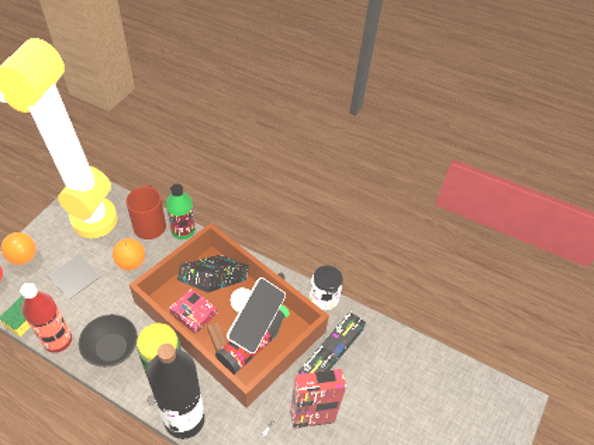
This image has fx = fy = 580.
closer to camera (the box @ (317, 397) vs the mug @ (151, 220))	The box
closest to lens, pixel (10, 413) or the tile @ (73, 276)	The tile @ (73, 276)
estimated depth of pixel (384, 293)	248cm
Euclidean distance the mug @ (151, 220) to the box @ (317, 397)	63cm
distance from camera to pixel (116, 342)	126cm
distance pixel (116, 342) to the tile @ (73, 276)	23cm
